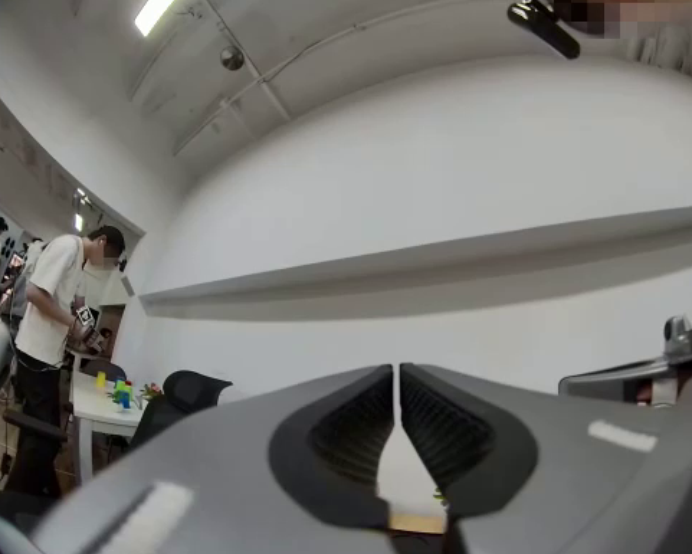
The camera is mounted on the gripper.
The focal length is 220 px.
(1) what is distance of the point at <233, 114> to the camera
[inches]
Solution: 64.6 in.
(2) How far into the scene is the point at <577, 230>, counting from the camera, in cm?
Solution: 37.6 cm.
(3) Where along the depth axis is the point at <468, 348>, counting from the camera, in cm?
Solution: 52.2 cm.
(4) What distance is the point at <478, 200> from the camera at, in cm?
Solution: 51.8 cm.
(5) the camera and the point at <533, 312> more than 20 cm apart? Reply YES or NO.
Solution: YES.
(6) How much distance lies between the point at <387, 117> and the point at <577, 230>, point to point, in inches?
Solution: 40.5 in.
